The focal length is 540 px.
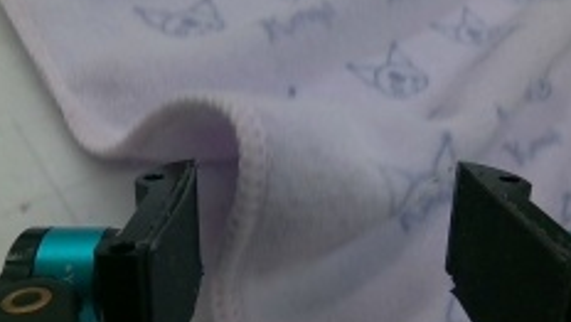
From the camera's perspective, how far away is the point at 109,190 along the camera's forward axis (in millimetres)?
129

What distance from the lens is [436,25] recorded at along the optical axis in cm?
22.4

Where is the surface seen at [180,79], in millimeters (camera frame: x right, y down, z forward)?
(-32, -25, 162)

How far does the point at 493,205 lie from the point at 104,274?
6.2 centimetres

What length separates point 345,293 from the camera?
0.11 meters

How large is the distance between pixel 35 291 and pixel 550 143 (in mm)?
174

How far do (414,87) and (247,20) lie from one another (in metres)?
0.06

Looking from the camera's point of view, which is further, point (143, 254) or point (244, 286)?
point (244, 286)

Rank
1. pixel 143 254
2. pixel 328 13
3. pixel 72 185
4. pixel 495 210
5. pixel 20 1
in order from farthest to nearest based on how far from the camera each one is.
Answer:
1. pixel 328 13
2. pixel 20 1
3. pixel 72 185
4. pixel 495 210
5. pixel 143 254

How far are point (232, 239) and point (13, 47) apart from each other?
103 millimetres

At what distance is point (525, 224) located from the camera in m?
0.08

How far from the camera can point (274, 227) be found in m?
0.10

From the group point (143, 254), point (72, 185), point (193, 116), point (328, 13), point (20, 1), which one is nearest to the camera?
point (143, 254)

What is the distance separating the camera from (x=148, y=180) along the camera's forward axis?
9.3 centimetres

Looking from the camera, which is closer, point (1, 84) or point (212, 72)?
point (1, 84)

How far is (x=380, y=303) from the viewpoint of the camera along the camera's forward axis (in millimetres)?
117

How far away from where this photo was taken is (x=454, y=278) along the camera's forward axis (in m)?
0.10

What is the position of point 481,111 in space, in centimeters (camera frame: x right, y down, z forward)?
(6.7, -1.7, 18.4)

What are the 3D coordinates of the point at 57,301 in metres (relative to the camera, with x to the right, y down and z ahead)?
(-0.029, 0.018, 0.066)

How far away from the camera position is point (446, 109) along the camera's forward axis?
0.19 m

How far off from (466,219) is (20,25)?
5.50 inches

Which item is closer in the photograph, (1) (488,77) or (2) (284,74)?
(2) (284,74)
